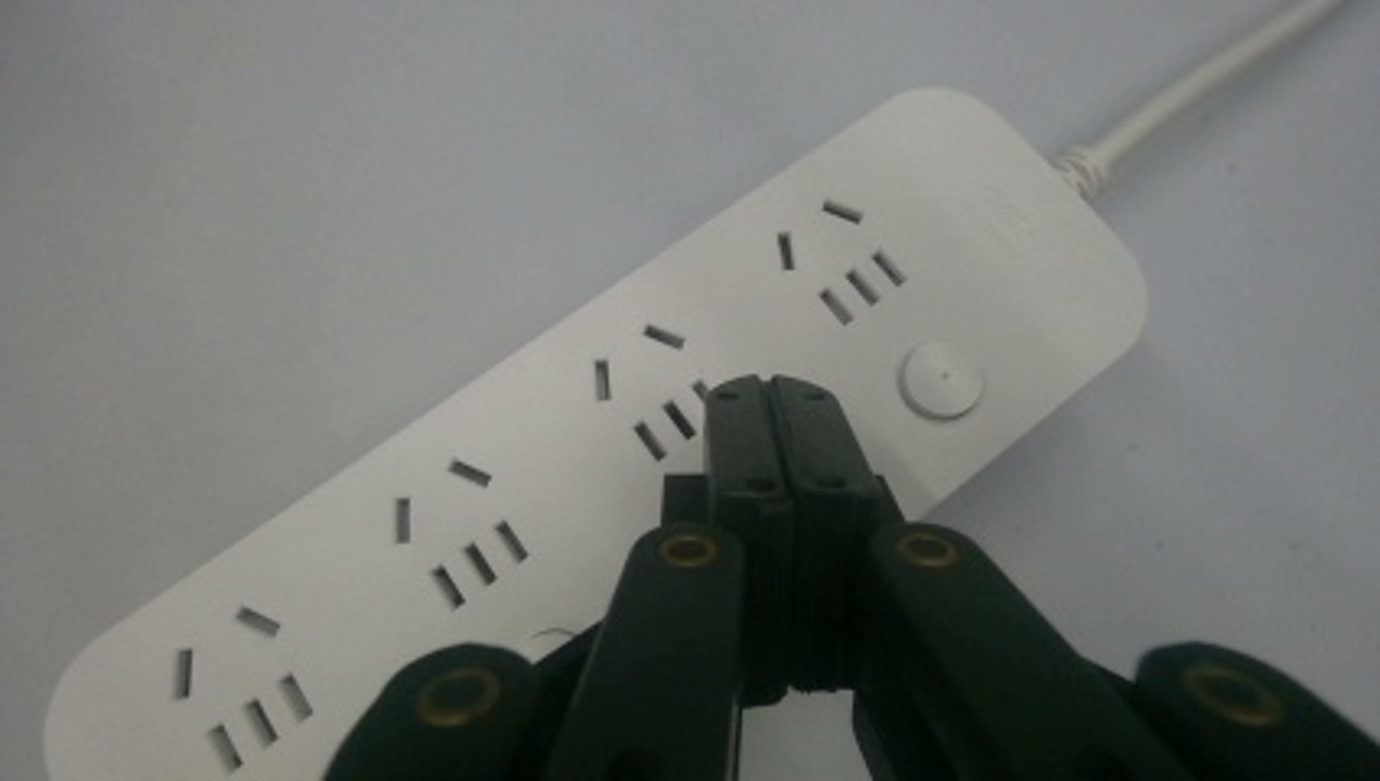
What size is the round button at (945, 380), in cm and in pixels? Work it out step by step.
Actual span ≈ 1.4 cm
Opposite edges: (899, 380), (981, 380)
Apparent span = 981 − 899 = 82 px
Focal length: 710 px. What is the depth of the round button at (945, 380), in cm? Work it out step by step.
Depth = focal length × actual span / apparent span = 710 × 1.4 / 82 = 12.1 cm
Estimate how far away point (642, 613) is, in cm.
6.2
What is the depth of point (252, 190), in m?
0.175
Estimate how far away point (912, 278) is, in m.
0.133
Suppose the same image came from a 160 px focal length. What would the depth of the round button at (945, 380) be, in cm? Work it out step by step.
Depth = focal length × actual span / apparent span = 160 × 1.4 / 82 = 2.7 cm
